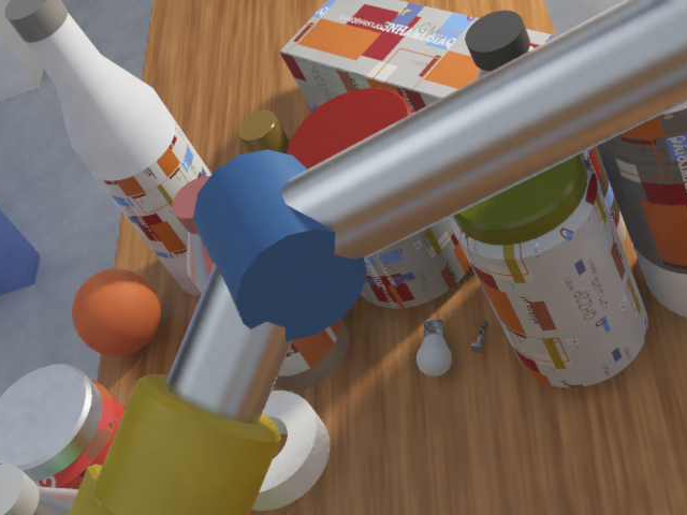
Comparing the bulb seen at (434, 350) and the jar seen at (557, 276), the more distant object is the bulb.
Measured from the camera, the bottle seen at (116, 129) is 73.2 centimetres away.
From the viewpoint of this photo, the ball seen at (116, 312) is 78.6 centimetres away.
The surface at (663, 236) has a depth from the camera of 62.5 centimetres.
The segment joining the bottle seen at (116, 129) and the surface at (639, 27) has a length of 38.3 centimetres.
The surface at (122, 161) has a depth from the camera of 74.3 centimetres.
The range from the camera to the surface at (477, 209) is 59.3 centimetres.
